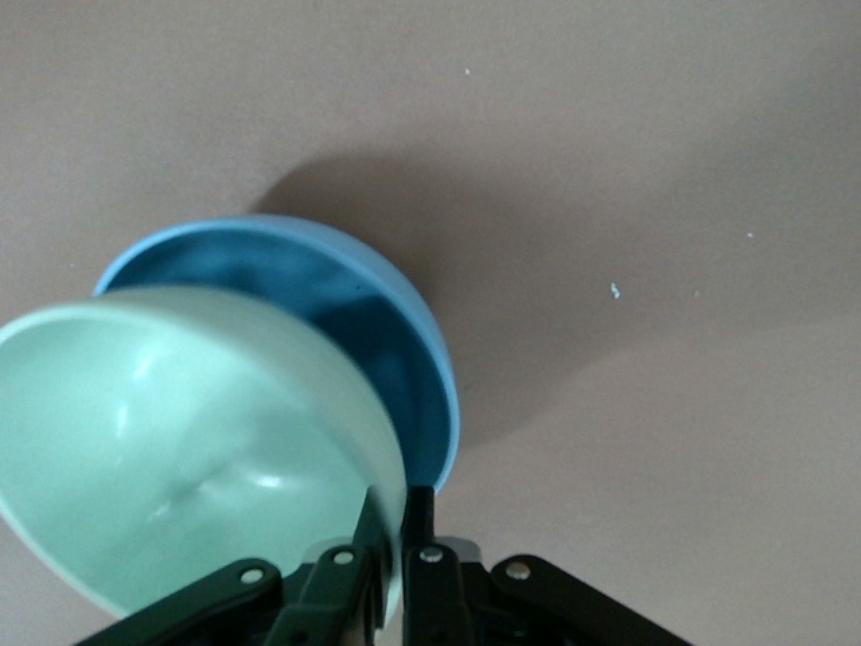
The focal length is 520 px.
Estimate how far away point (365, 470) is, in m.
0.130
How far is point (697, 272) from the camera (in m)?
0.192
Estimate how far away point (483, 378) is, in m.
0.227
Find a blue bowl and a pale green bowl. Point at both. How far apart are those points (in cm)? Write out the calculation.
Blue bowl: pixel (363, 323), depth ~ 20.3 cm
Pale green bowl: pixel (189, 443), depth ~ 19.2 cm
Gap in the image plane ~ 7.8 cm
Depth gap = 20.3 - 19.2 = 1.1 cm
Distance = sqrt(gap in the image plane**2 + depth gap**2) = sqrt(7.8**2 + 1.1**2) = 7.9 cm
